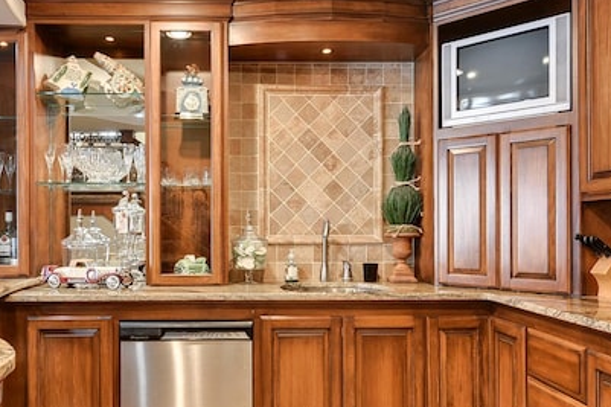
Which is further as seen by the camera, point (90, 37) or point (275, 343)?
point (90, 37)

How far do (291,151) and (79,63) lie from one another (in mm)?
1285

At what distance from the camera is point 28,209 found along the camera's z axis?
7.98 ft

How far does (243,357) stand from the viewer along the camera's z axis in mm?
2139

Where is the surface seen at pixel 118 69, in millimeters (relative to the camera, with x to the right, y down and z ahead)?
(-1025, -724, 2657)

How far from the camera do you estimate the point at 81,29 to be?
259cm

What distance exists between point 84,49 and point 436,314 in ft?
7.89

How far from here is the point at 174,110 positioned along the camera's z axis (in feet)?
8.63

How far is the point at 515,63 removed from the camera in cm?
250

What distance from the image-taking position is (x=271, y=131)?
2916 millimetres

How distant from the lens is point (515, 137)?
2.42 meters

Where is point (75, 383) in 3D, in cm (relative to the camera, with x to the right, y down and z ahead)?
(-103, 81, 206)

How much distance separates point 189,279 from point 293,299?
62 cm

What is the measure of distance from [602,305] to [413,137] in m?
1.35

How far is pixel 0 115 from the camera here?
2.51 meters

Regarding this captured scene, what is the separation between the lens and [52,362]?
2067 mm

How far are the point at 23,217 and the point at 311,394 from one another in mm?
1706

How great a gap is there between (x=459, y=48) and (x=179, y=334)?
201cm

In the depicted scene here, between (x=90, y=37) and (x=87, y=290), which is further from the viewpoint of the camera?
(x=90, y=37)

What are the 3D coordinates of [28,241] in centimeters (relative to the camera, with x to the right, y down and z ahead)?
(-144, 20, 243)

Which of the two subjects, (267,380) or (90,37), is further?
(90,37)
